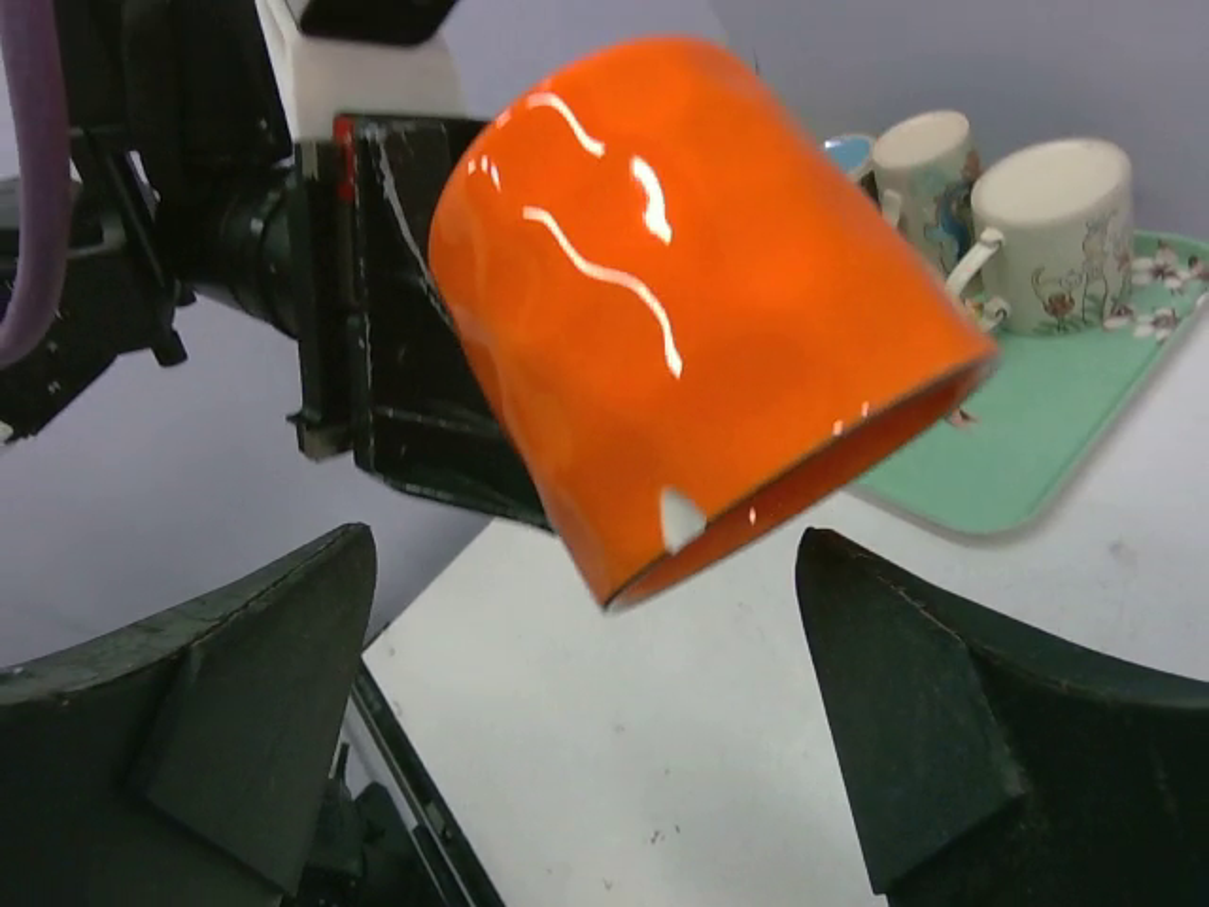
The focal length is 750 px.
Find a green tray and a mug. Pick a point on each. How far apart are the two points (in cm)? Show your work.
Green tray: at (985, 471), depth ~ 53.8 cm
Mug: at (1051, 254), depth ~ 52.9 cm
Offset in the image plane ~ 16.2 cm
Depth offset = 53.8 - 52.9 = 0.9 cm
Total distance = sqrt(offset in the image plane**2 + depth offset**2) = sqrt(16.2**2 + 0.9**2) = 16.2 cm
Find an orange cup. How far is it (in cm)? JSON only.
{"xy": [703, 331], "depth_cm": 10.6}
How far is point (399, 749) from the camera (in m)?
0.644
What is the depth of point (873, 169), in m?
0.617
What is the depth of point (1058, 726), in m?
0.066
